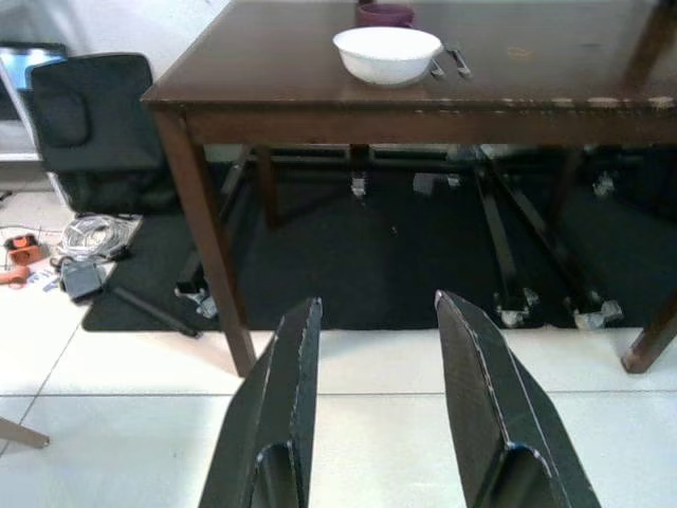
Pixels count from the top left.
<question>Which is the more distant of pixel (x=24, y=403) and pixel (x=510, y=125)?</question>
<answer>pixel (x=24, y=403)</answer>
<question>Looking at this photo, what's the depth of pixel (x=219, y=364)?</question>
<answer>100.2 centimeters</answer>
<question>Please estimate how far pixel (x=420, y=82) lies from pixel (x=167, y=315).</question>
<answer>80.4 centimeters</answer>
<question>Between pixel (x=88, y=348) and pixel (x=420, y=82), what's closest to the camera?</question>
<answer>pixel (x=420, y=82)</answer>
